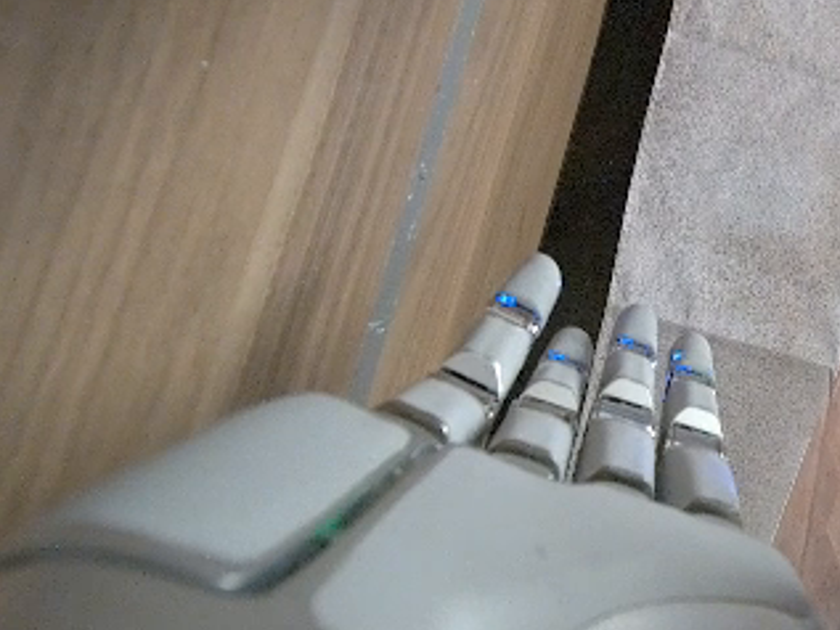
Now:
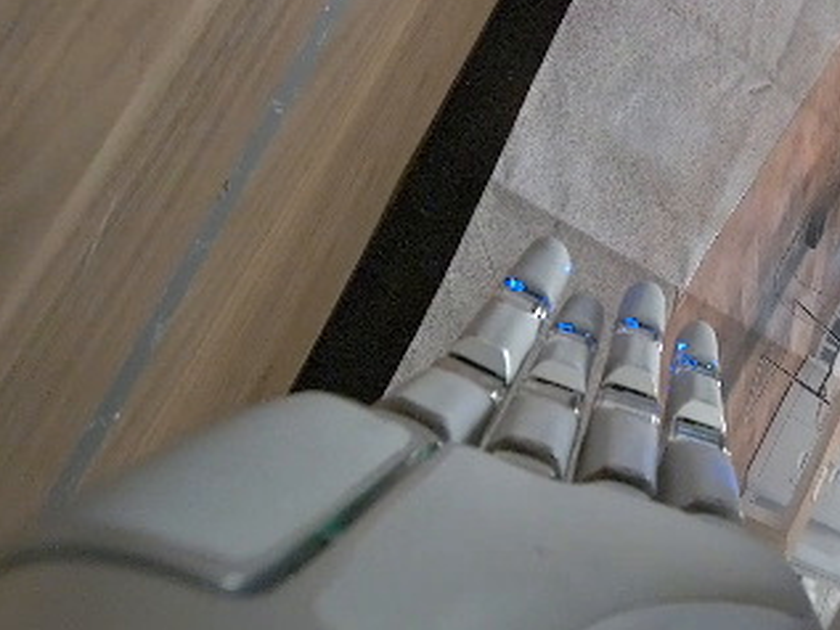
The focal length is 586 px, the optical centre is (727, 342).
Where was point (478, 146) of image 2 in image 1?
[585, 269]
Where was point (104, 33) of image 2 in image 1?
[136, 366]
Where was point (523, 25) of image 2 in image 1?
[606, 126]
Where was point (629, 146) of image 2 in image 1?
[744, 224]
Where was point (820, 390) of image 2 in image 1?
out of view
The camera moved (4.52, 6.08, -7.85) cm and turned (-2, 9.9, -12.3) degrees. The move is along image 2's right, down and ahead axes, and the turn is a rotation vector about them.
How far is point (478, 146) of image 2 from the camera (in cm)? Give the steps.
Match in image 1: (585, 269)
Lens distortion: small, but non-square pixels can throw off triangulation
Depth ≈ 53.5 cm
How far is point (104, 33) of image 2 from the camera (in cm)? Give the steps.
Match in image 1: (136, 366)
Lens distortion: small, but non-square pixels can throw off triangulation
Depth ≈ 18.6 cm
